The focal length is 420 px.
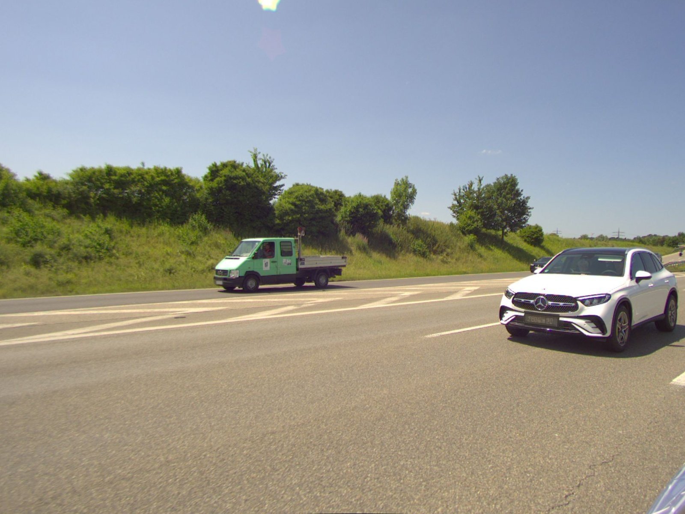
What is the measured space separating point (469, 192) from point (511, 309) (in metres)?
46.4

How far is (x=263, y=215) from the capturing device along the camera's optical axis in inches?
1211

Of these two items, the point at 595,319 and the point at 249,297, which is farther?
the point at 249,297

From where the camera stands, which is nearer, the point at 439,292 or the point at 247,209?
the point at 439,292

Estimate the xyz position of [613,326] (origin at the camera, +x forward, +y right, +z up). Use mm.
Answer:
(6322, 4124, -1016)

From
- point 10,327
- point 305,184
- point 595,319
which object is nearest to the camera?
point 595,319

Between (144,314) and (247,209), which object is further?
(247,209)

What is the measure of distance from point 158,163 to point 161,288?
12.3m

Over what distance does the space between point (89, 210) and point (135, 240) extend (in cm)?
364

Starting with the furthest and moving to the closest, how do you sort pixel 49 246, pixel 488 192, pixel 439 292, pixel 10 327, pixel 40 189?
pixel 488 192, pixel 40 189, pixel 49 246, pixel 439 292, pixel 10 327

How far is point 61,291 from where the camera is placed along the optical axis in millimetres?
15733

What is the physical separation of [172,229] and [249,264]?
1086cm

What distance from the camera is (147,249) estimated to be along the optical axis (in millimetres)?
22585

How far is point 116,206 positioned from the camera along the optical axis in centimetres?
2546

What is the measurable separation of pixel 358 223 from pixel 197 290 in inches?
795

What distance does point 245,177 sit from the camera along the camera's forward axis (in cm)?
2873

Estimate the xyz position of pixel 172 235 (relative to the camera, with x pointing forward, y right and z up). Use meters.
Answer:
(24.84, -9.75, 1.19)

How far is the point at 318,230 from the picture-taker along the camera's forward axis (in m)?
33.6

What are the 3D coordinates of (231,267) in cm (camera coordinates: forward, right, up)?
(1682, -432, -39)

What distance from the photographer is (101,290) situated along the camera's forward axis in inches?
642

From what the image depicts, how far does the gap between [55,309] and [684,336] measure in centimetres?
1404

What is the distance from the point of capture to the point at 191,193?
91.2 ft

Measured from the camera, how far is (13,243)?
19.0 m
